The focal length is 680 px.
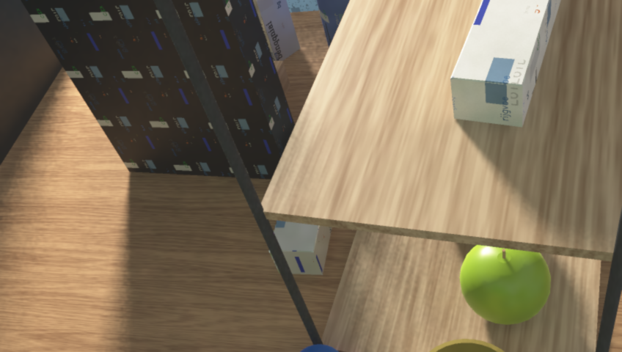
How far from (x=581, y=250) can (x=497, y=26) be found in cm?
16.9

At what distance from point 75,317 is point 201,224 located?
0.517 feet

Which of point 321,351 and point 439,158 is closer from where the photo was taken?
point 439,158

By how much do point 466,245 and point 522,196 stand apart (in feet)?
0.735

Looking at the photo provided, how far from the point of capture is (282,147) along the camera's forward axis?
721 mm

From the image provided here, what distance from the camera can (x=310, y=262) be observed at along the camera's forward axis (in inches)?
25.34

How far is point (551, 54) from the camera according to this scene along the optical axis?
1.617 feet

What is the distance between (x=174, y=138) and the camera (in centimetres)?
74.2

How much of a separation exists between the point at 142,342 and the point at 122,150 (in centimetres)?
23.7

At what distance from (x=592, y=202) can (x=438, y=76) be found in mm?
153

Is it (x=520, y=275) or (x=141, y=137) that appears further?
(x=141, y=137)

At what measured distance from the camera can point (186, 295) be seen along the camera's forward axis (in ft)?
2.224

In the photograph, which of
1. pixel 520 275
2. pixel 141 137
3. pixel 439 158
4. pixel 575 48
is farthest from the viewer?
pixel 141 137

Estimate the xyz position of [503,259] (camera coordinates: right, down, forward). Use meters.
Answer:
(0.152, 0.066, 0.539)

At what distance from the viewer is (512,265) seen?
53.4 centimetres

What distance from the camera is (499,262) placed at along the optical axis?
53.8cm

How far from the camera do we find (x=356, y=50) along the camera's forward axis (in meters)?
0.546

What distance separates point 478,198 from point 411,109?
0.311 ft

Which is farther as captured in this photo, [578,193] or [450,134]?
[450,134]

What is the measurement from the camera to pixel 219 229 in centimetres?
72.5

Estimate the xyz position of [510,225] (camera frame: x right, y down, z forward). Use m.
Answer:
(0.119, 0.029, 0.405)

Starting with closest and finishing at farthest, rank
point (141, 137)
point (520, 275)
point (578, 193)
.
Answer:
point (578, 193)
point (520, 275)
point (141, 137)

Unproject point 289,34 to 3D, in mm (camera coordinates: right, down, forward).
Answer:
(-28, -183, 877)
